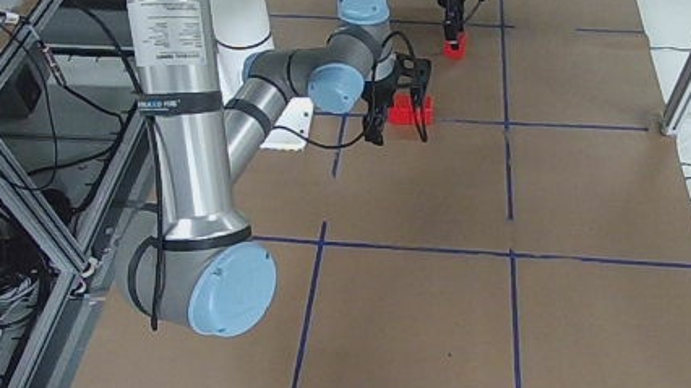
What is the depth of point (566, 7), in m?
1.76
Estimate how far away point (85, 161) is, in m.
2.40
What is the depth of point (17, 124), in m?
2.51
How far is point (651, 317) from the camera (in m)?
1.15
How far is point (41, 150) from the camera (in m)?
2.44
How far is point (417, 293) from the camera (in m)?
1.19
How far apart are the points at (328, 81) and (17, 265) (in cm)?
171.2
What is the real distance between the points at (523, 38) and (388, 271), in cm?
87.7
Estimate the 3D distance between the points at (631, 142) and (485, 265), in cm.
52.3
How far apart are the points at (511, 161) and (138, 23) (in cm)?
94.1
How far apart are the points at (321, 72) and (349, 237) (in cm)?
44.3
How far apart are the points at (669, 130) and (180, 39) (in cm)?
118.1
